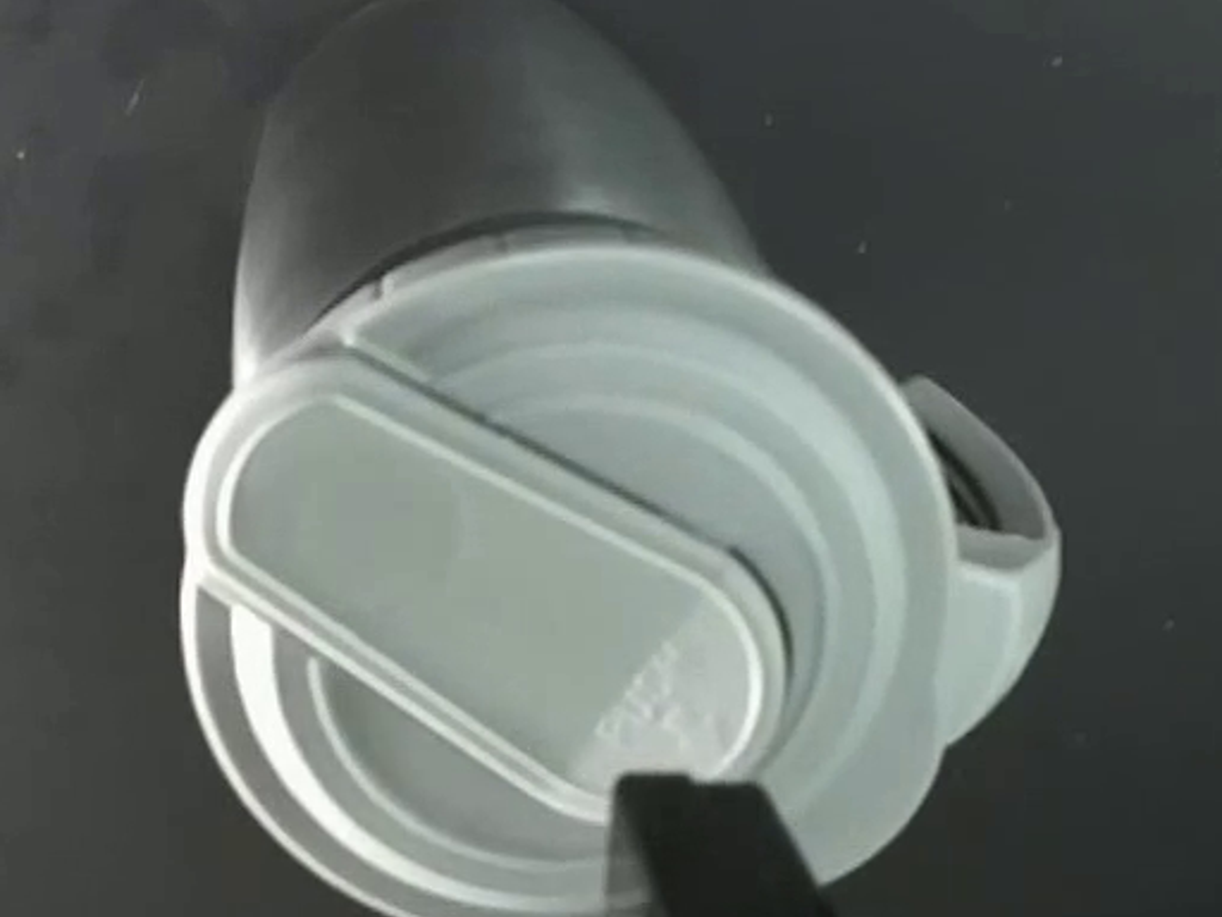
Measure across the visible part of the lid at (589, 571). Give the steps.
True size ≈ 8.7 cm
Opposite edges: (186, 651), (947, 501)
Size in pixels = √((947 − 186)² + (651 − 501)²) = 776 px
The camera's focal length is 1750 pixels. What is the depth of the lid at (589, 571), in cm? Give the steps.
Depth = focal length × true size / size in pixels = 1750 × 8.7 / 776 = 19.6 cm
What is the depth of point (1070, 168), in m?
0.407
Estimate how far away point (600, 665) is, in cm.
19.7
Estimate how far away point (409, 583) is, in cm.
19.2
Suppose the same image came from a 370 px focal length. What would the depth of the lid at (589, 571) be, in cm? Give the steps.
Depth = focal length × true size / size in pixels = 370 × 8.7 / 776 = 4.1 cm
